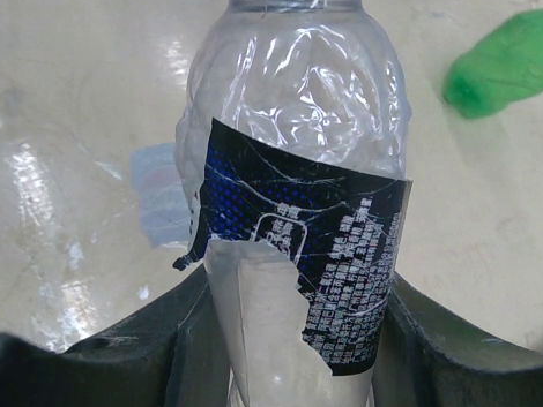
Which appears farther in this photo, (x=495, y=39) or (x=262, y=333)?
(x=495, y=39)

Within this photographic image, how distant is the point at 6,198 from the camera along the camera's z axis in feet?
1.166

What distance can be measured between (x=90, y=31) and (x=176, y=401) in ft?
1.260

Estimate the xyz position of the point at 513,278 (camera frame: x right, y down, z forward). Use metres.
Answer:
(0.233, 0.072, 0.419)

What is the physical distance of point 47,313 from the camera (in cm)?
34.7

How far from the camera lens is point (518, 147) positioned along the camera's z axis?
44.4 centimetres

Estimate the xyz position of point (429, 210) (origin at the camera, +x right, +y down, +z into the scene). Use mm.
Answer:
(147, 6, 415)

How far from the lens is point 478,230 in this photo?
42.1 centimetres

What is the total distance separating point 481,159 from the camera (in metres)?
0.434

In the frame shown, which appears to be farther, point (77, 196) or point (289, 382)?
point (77, 196)

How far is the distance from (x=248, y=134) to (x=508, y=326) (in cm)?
42.4

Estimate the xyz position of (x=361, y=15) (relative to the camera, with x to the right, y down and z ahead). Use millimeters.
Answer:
(17, -35, 83)

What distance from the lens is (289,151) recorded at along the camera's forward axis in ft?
0.244

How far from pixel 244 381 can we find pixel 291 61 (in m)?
0.063

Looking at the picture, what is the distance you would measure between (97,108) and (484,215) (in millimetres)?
360

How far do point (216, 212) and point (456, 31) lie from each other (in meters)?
0.461

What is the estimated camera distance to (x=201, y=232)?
8.2 centimetres

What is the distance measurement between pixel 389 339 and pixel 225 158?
0.055m

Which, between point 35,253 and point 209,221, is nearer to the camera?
point 209,221

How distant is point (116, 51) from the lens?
1.275ft

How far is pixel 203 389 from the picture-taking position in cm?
9.4
